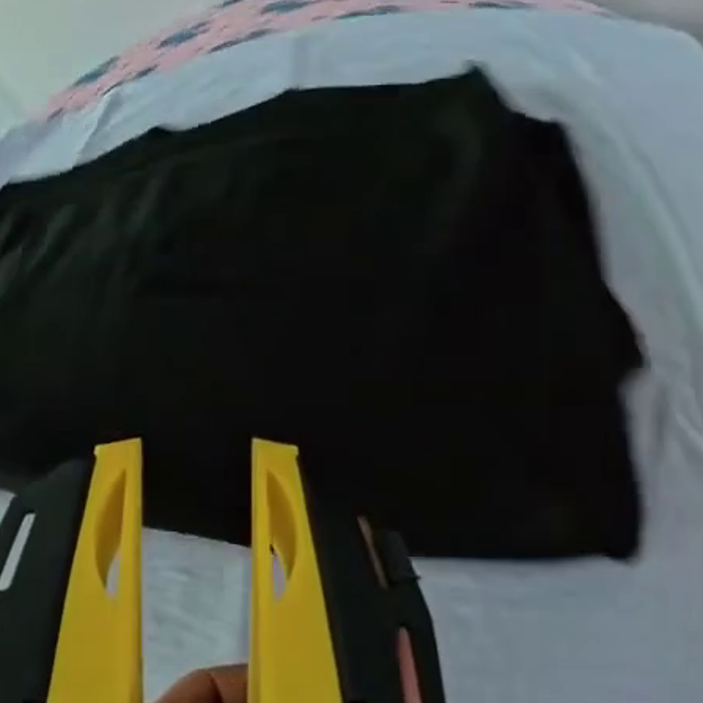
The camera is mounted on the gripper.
* **the point at x=265, y=203 depth estimate (cm):** 37
* **the point at x=332, y=455 camera distance (cm):** 25
* **depth to the point at x=268, y=90 (cm):** 53
* **depth of the point at x=95, y=162 (cm):** 49
